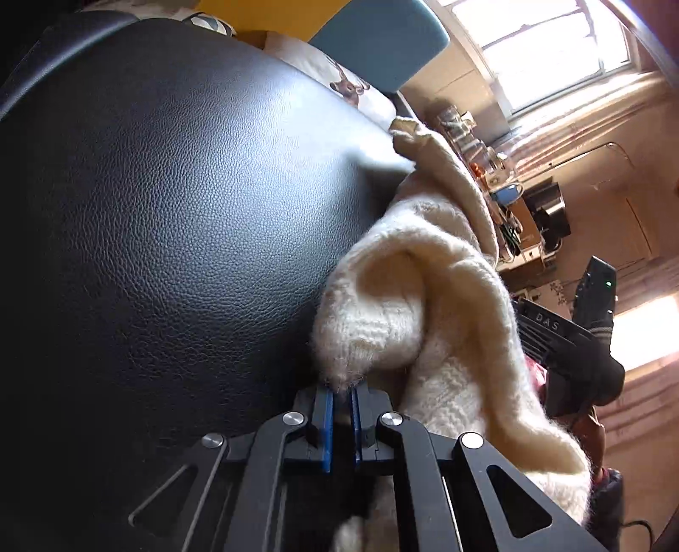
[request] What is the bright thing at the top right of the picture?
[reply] It is a window with daylight coming through it.
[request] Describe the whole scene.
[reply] A gripper with dark jaws is at a bunched-up cream knitted item lying on a black, leather-like surface. Cushions sit at the far end of that surface, and a cluttered table and bright windows are in the background. Another dark device marked DAS is on the right, with part of a person's hand near it.
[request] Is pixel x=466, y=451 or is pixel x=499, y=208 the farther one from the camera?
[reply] Pixel x=499, y=208.
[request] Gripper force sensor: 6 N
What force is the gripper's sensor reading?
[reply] 6 N
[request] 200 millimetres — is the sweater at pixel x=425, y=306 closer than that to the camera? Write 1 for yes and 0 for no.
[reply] 1
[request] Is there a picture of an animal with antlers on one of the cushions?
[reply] Yes, a pale cushion has an antlered animal on it.
